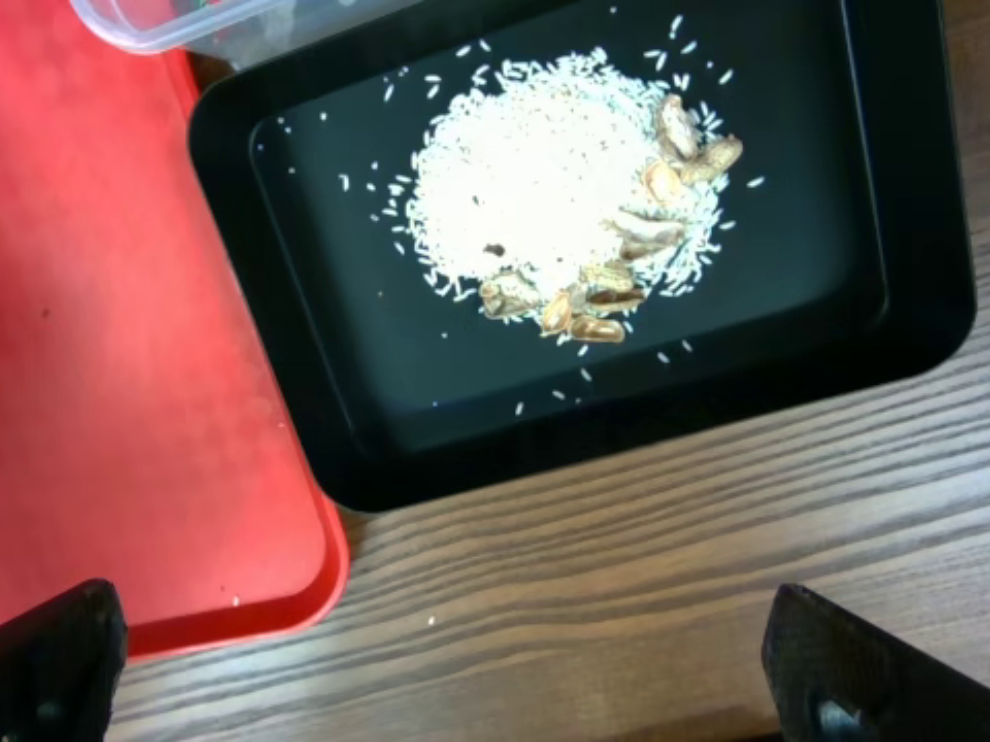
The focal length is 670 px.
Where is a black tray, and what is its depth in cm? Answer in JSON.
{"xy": [828, 310], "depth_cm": 28.8}
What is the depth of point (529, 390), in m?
0.309
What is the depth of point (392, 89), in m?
0.279
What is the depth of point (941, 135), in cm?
23.4
